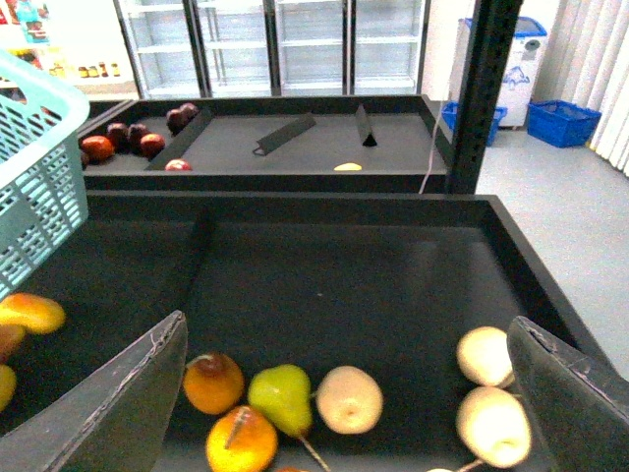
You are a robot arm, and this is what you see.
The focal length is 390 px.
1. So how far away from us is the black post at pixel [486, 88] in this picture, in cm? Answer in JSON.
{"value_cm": 72.5}
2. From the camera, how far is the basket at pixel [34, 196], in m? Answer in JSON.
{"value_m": 0.375}
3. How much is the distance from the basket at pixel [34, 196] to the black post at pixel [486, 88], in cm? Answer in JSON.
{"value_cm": 72.7}
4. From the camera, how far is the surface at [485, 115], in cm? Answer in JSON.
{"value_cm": 75.1}
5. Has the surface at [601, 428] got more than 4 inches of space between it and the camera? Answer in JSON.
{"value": false}
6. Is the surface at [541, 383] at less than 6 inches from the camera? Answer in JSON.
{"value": true}
